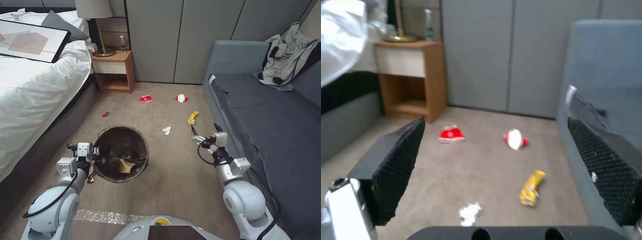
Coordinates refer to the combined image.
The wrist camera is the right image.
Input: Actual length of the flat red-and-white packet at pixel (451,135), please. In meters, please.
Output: Around 0.146 metres
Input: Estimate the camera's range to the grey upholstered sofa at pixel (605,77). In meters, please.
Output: Around 0.955 metres
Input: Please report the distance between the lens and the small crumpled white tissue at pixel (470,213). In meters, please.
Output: Around 0.642 metres
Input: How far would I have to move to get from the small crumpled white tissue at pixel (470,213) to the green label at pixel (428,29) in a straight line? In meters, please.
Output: Around 1.022 metres
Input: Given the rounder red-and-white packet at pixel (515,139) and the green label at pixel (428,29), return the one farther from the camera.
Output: The green label
